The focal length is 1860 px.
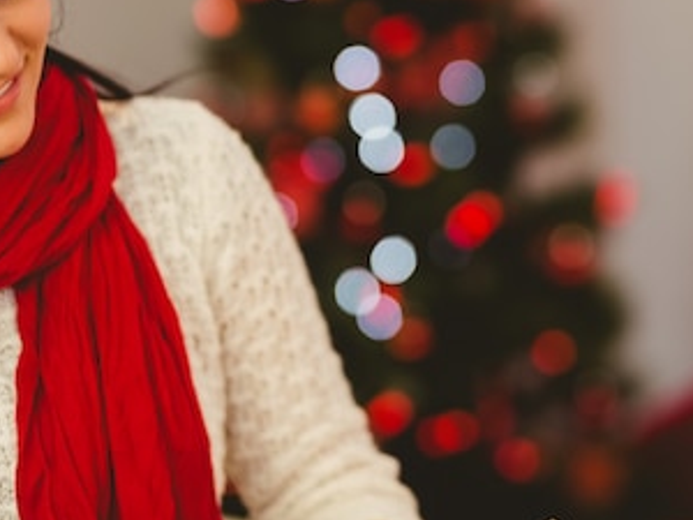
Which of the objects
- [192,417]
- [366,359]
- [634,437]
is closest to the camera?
[192,417]

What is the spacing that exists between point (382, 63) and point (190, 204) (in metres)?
1.57

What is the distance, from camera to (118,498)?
1374mm

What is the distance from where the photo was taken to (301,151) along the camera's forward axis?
2.99 metres

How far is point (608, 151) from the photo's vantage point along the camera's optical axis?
12.8 ft

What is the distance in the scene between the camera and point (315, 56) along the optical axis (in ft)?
9.82

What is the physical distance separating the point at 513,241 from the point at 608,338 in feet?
0.80

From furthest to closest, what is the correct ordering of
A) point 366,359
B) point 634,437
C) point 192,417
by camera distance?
point 634,437 → point 366,359 → point 192,417

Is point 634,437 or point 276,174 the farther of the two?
point 634,437

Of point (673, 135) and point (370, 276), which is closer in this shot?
point (370, 276)

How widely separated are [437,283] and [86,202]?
169cm

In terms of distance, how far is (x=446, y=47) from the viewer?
10.0 ft

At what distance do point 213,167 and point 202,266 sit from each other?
0.27 feet

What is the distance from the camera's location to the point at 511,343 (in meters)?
3.13

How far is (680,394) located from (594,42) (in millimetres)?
757

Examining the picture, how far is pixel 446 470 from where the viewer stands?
3.16 meters

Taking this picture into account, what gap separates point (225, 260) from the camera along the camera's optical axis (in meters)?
1.48

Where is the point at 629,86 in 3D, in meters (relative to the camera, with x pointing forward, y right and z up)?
(3.88, 0.59, 0.36)

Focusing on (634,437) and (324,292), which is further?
(634,437)

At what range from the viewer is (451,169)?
10.0ft

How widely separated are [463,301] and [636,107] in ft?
3.12

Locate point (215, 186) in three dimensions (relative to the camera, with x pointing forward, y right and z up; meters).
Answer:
(1.49, -0.10, 0.06)

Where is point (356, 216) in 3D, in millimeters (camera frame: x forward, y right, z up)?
(3023, 17, 71)
